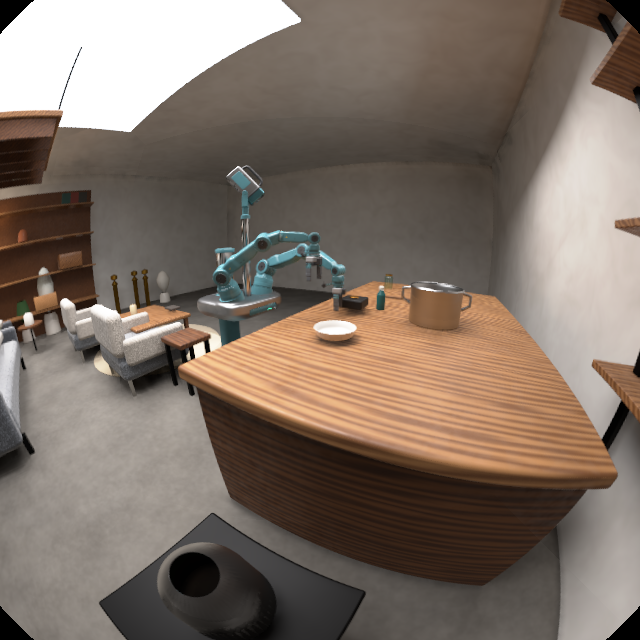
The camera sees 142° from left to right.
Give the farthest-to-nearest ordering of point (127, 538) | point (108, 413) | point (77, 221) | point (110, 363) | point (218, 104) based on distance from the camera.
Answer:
point (77, 221)
point (218, 104)
point (110, 363)
point (108, 413)
point (127, 538)

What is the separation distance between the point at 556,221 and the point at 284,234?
2351mm

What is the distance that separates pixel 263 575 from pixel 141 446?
1.62 m

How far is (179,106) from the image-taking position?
7.810 ft

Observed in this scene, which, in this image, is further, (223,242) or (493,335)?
(223,242)

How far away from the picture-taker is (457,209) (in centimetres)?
499.6

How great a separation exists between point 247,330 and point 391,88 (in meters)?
4.11

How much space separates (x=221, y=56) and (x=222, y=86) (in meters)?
0.71

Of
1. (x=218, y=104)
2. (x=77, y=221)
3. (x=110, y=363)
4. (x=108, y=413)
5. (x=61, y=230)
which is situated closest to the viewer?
(x=108, y=413)

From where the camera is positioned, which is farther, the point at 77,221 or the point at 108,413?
the point at 77,221

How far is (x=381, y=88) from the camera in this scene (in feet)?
7.57

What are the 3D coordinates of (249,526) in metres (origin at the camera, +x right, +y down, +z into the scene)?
(-0.367, 1.076, 1.012)

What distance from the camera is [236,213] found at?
7955 mm

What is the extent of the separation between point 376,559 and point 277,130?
5473mm

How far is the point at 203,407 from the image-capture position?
0.97m

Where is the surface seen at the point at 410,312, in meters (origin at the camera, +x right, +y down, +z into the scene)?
(0.533, -0.044, 1.462)

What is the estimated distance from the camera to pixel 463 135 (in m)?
3.22

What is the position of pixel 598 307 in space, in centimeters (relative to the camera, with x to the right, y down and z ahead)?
(168.9, -7.6, 90.9)

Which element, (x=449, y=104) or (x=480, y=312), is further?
(x=449, y=104)

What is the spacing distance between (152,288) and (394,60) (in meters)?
7.25

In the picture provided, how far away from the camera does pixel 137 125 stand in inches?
99.26

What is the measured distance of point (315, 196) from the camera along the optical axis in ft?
21.46

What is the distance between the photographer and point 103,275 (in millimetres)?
4703
